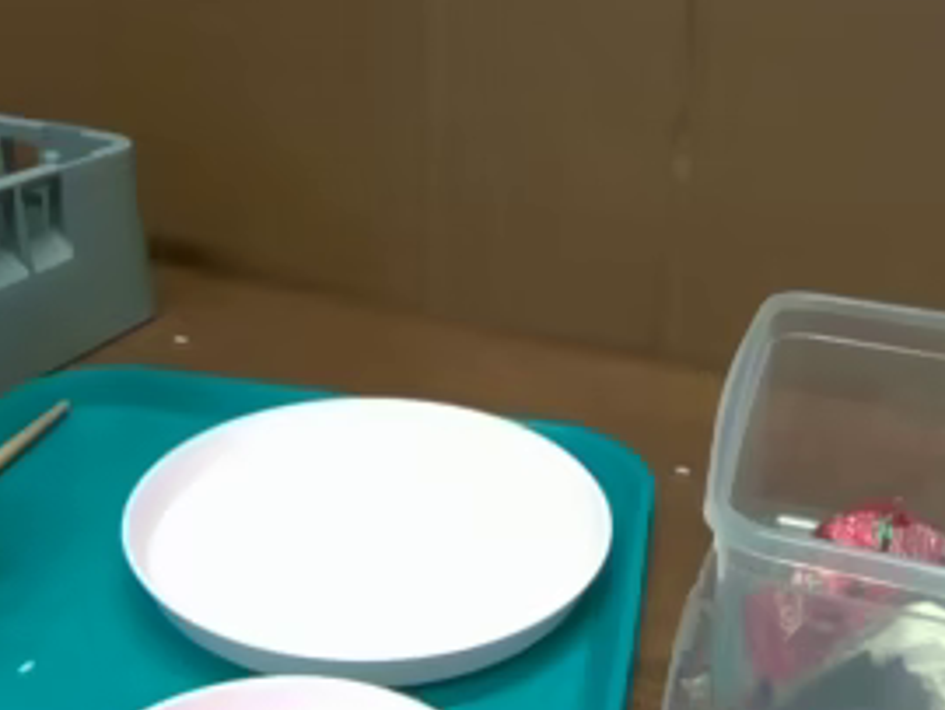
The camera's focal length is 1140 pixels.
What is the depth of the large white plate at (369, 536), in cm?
42.7
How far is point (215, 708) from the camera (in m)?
0.30
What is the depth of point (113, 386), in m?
0.56
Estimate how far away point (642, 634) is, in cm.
41.8
